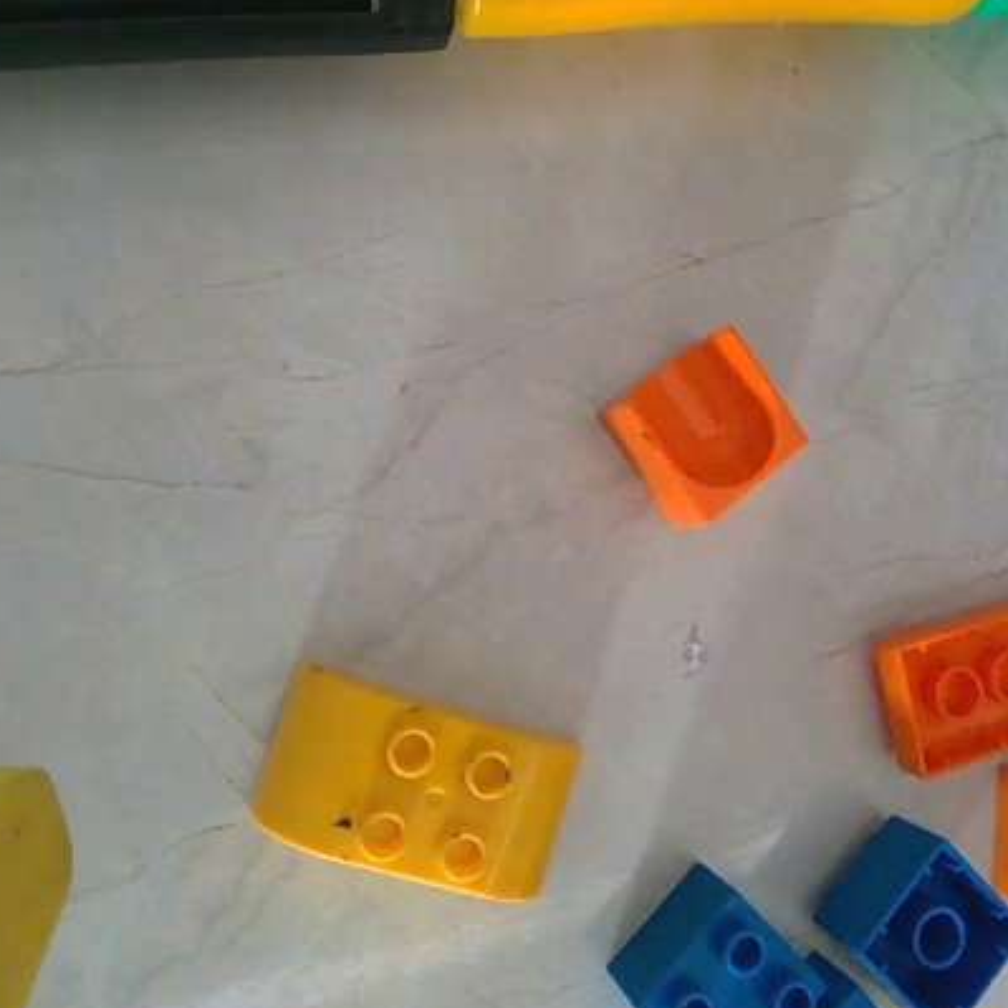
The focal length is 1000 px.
Input: Scanning the photo from the right edge inward, does the yellow lego at (382, 781) show up later than the blue brick at (910, 908)?
A) yes B) no
Output: A
Input: Suppose the gripper picks items starting from the bottom of the frame and working up. Which of the small orange lego at (703, 425) or the blue brick at (910, 908) does it pick second?
A) the blue brick B) the small orange lego
Output: B
Input: To crop the small orange lego at (703, 425) out of the photo while keeping the yellow lego at (382, 781), which edge should you trim from: bottom or top?
A) bottom B) top
Output: B
Input: Pushing it away from the image centre, which direction does the blue brick at (910, 908) go: right or left?
A) left B) right
Output: B
Input: If a sheet slid horizontally across the camera's lens and covered the small orange lego at (703, 425) before the yellow lego at (382, 781), which side did it come in from, left or right?
A) left B) right
Output: B
